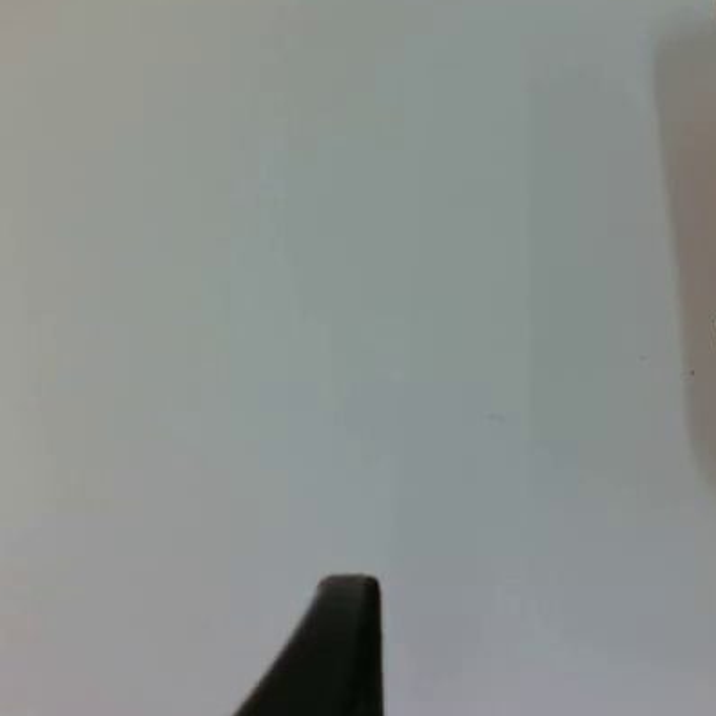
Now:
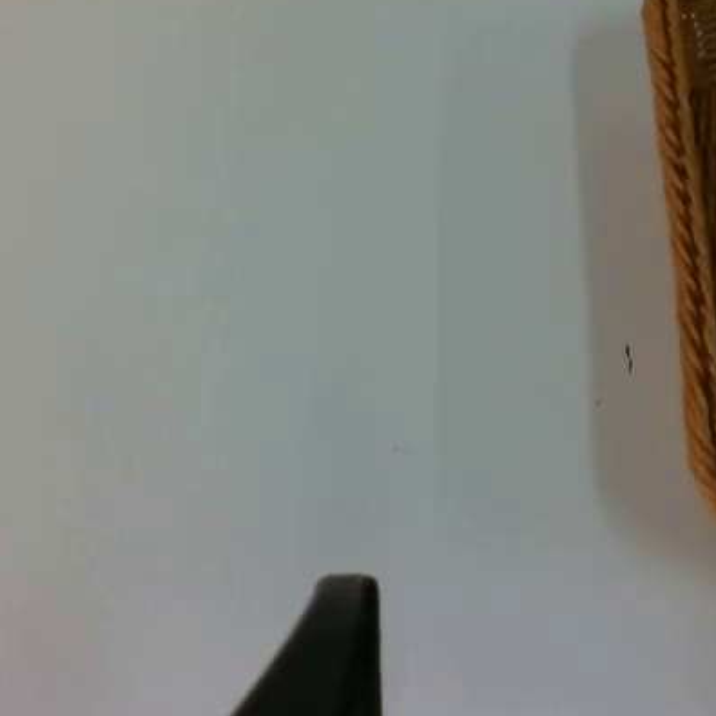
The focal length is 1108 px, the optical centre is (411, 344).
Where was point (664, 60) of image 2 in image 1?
out of view
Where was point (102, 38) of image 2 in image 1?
[208, 65]
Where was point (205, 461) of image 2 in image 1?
[309, 429]
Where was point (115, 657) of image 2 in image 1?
[225, 606]
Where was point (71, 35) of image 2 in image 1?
[179, 63]
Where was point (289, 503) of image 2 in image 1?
[389, 466]
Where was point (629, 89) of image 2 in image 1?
[711, 89]
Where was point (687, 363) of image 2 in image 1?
out of view
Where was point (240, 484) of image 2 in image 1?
[342, 450]
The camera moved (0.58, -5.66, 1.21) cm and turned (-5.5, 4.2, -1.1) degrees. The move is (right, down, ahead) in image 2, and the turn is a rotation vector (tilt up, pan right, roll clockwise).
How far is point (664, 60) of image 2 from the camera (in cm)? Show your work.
Same point in image 1: out of view, so can't triangulate
Depth ≈ 47.8 cm
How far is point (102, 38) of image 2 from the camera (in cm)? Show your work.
Same point in image 1: (208, 65)
Lens distortion: small
Without the rotation = (208, 65) rotated by (5.5, -4.2, 1.1) degrees = (122, -62)
Parallax in y = -62 - 38 = -100 px
Pixels from centre = -62 - 344 = -406 px
Depth = (focal length × move down - pixels from centre × move ahead) / parallax = (1108 × (-5.66) - (-406) × 1.21) / (-100) = (-6271.28 - (-491.26)) / (-100) = -5780.02 / (-100) = 57.8 cm
